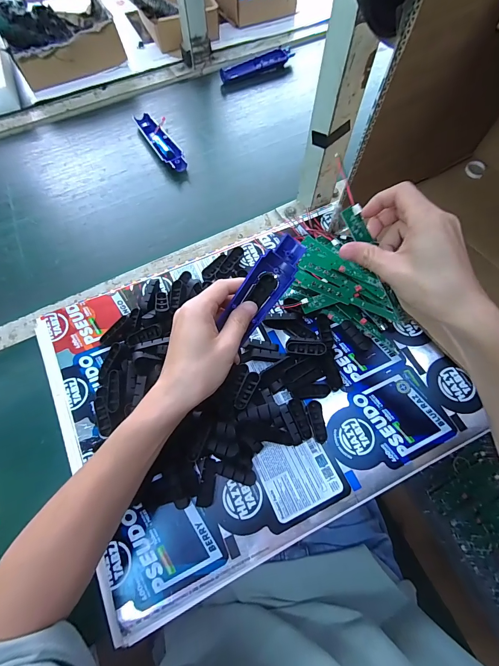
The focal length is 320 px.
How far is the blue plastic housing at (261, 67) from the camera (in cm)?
68.6
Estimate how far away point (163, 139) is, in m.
0.572
